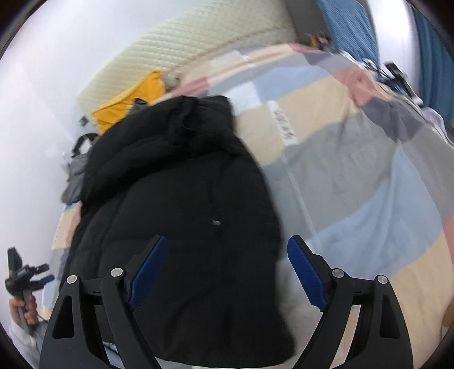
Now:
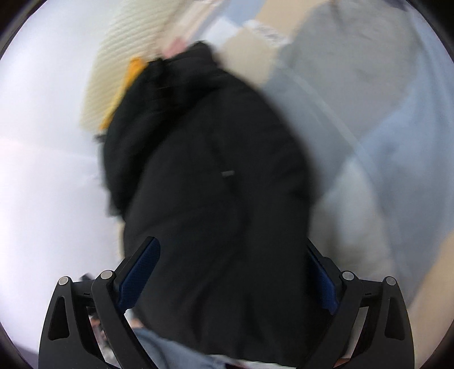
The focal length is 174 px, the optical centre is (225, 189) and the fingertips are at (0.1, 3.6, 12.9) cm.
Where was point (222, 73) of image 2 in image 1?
[241, 145]
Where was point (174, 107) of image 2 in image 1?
[186, 148]
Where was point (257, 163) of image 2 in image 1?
[246, 224]
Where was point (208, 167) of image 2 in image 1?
[202, 211]
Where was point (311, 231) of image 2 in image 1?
[275, 280]
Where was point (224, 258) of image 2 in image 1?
[206, 284]
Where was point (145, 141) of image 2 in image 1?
[149, 162]
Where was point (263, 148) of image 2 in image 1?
[254, 217]
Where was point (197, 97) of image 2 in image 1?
[208, 150]
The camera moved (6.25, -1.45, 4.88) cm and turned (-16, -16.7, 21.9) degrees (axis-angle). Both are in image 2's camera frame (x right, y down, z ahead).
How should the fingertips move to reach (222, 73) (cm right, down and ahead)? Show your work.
In image 1: (241, 145)
Lens distortion: significant, but it mostly cancels in the depth
Without the rotation = (241, 145) rotated by (16, 16.7, -21.9) degrees = (268, 70)
Parallax in x = 268 - 222 = 46 px
Pixels from centre = 268 - 225 = 43 px
Depth = (focal length * move right - pixels from centre * move ahead) / parallax = (174 * 6.25 - 43 * 4.88) / 46 = (1087.5 - 209.84) / 46 = 877.66 / 46 = 19.1 cm
Right of the camera ~ -0.4 cm
Down from the camera ~ -15.0 cm
From the fingertips = (right, down, depth) - fingertips = (-0.4, -15.0, 19.1) - (0.1, 3.6, 12.9) = (-0.5, -18.6, 6.2) cm
Between the fingers? no
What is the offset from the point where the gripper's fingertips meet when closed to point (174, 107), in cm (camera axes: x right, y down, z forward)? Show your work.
In image 1: (186, 148)
Lens distortion: too large to triangulate
Depth by eye ~ 26.0 cm
Right of the camera ~ -8.5 cm
Down from the camera ~ -13.7 cm
From the fingertips = (right, down, depth) - fingertips = (-8.5, -13.7, 26.0) - (0.1, 3.6, 12.9) = (-8.6, -17.3, 13.1) cm
Between the fingers? no
